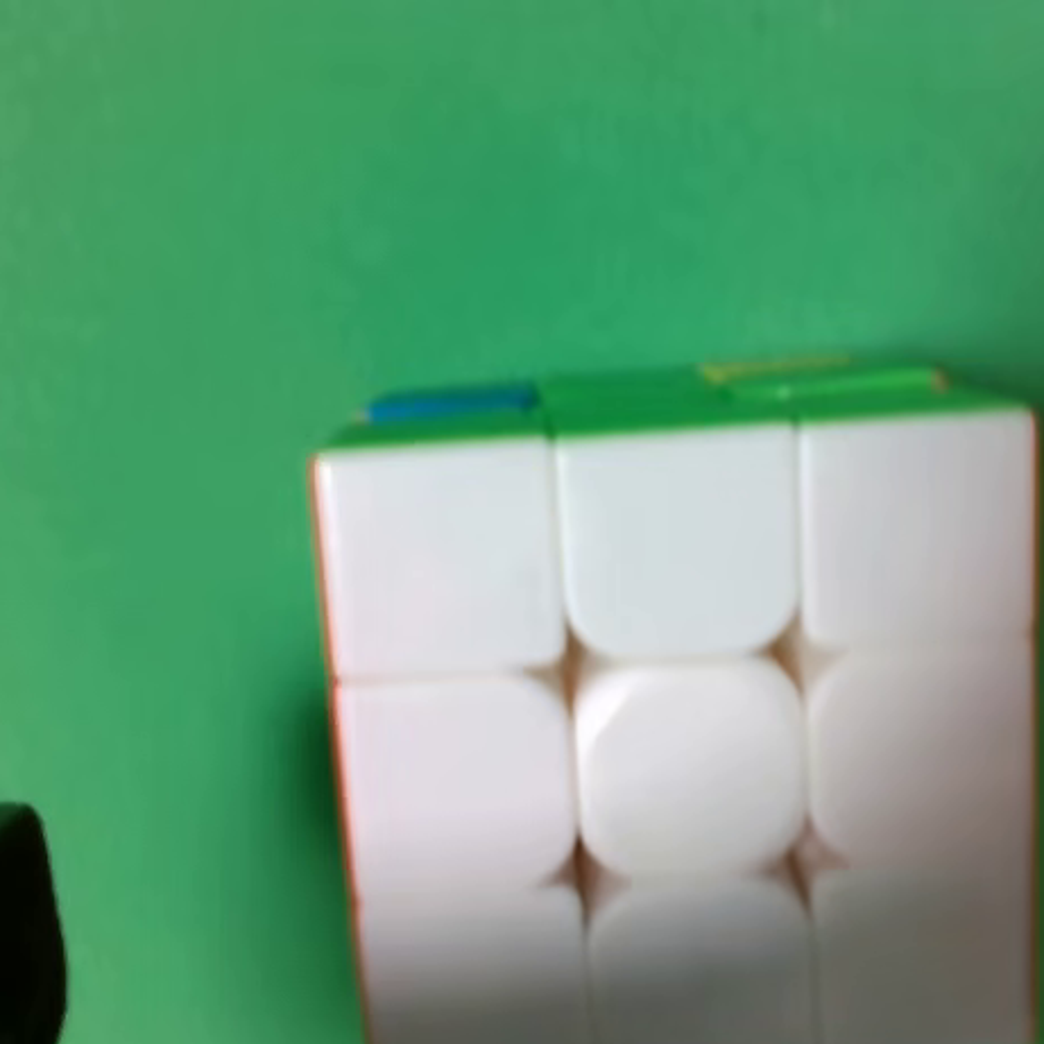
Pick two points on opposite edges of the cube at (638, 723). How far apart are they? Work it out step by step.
Actual span ≈ 6.1 cm
Edge pixels: (334, 738), (1033, 704)
Apparent span = sqrt((1033 - 334)^2 + (738 - 704)^2) = 700 px
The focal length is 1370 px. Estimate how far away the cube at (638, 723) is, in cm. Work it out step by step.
Depth = focal length * actual span / apparent span = 1370 * 6.1 / 700 = 11.9 cm
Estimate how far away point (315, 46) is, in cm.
16.0
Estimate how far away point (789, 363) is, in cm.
16.2
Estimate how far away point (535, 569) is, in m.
0.118
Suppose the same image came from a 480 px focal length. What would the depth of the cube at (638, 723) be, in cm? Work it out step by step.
Depth = focal length * actual span / apparent span = 480 * 6.1 / 700 = 4.2 cm
